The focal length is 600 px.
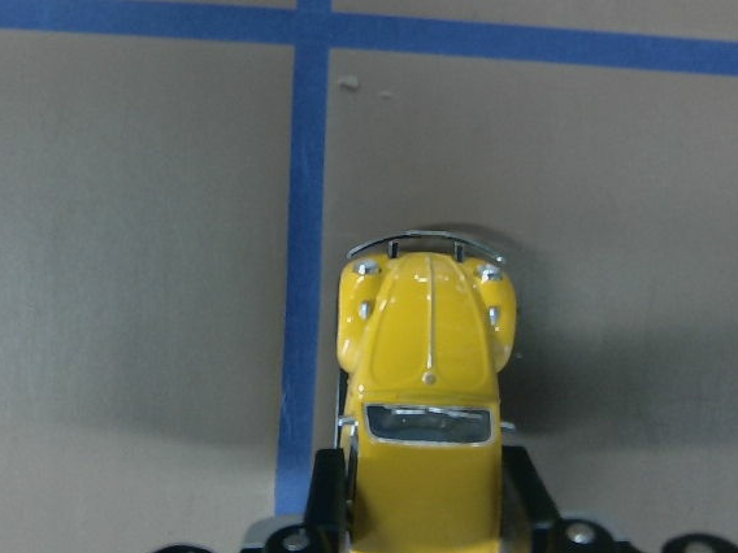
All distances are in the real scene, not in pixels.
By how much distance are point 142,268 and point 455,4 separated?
0.120m

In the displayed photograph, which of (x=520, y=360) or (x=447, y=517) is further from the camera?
(x=520, y=360)

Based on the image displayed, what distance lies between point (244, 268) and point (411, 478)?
7.9 centimetres

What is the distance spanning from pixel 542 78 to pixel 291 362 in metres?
0.113

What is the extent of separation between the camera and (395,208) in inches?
7.03

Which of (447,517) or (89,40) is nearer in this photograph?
(447,517)

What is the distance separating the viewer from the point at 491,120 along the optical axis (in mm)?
177

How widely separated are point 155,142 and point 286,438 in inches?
3.78

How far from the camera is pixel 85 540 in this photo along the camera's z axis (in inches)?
7.22

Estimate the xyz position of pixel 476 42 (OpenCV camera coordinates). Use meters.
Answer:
(0.031, -0.069, 0.176)

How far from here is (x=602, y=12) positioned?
17.6 cm

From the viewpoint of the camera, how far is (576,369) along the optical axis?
184 millimetres

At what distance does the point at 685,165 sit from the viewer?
7.09 inches

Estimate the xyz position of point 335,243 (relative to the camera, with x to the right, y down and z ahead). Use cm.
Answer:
(-1.0, -1.0, 17.9)

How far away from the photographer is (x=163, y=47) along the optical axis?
6.83 inches

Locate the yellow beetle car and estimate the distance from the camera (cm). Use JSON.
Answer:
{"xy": [428, 401], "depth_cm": 14.1}

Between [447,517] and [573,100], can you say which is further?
[573,100]

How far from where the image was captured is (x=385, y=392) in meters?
0.143
